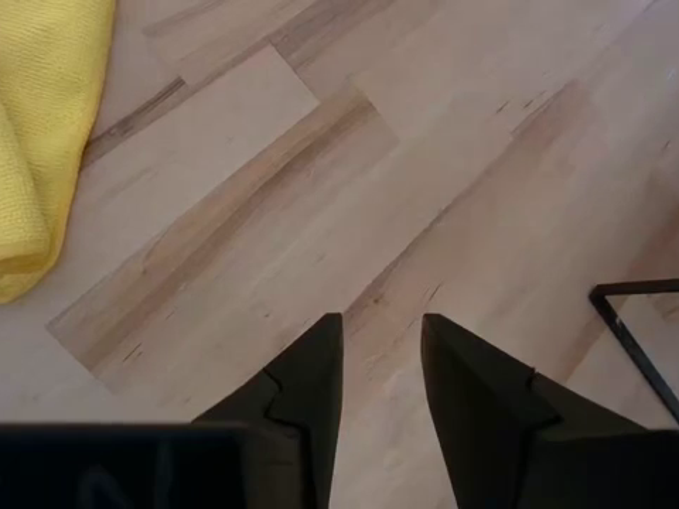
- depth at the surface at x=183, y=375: 225 millimeters
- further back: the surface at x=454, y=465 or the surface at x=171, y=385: The surface at x=171, y=385
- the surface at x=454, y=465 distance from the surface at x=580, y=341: 264 millimeters
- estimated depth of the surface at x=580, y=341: 306 millimeters
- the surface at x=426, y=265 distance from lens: 273 millimeters
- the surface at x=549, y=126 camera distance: 311 millimeters
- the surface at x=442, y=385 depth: 89 millimeters
